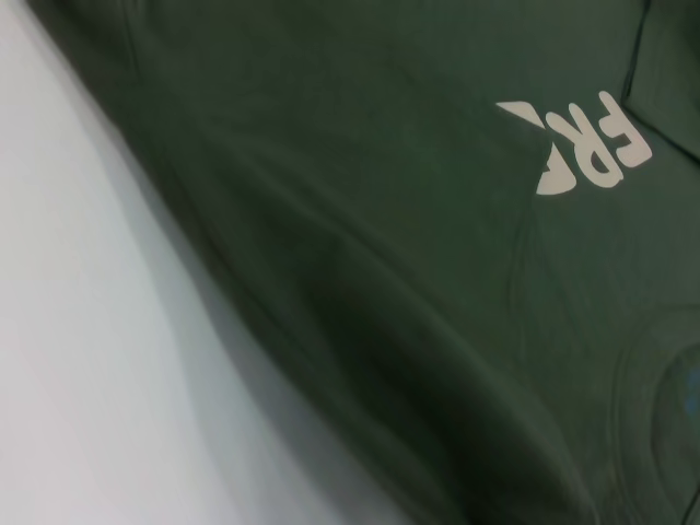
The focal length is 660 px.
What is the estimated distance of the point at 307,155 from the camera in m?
0.256

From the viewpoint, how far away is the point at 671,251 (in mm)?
345

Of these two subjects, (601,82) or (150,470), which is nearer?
(150,470)

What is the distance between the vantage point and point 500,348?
261 mm

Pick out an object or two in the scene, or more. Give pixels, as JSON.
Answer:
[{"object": "shirt", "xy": [361, 273]}]

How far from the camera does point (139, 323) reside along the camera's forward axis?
202mm

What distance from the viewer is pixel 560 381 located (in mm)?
269

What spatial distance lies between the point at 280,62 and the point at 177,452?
0.524 feet

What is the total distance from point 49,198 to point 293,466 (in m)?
0.111

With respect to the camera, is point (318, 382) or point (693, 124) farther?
point (693, 124)

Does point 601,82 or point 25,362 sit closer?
point 25,362

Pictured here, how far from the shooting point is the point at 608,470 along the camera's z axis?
0.861 feet

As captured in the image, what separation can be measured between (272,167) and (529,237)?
12.3 cm

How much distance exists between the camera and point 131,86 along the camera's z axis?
0.232m

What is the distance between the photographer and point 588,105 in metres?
0.367

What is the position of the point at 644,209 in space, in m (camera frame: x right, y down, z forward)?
(0.157, -0.030, 0.350)

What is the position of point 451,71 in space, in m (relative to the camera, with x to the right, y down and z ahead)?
(0.052, -0.094, 0.323)

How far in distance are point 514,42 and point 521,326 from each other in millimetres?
173
